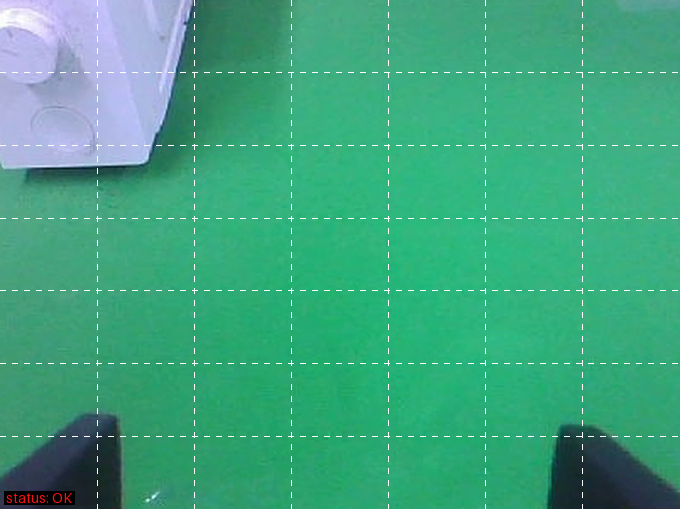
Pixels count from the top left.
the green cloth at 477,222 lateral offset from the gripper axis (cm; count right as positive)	8.7
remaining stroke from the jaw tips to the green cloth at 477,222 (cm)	36.7
